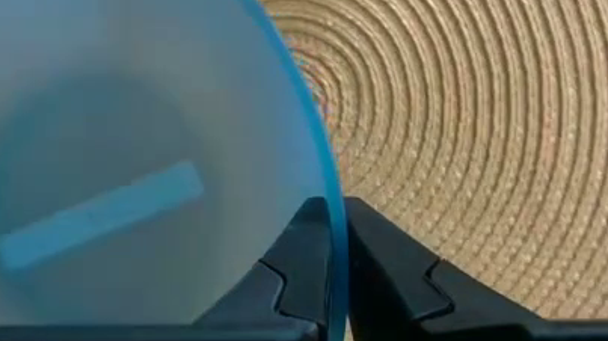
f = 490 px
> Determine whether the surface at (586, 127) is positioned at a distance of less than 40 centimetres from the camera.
yep
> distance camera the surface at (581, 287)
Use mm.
Estimated at 159 millimetres.
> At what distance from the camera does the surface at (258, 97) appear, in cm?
15.3 centimetres or so.
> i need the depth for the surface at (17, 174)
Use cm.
About 16.3 centimetres from the camera.
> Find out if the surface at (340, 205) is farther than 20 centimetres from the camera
nope
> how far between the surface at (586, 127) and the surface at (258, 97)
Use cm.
It comes to 10.4 centimetres.
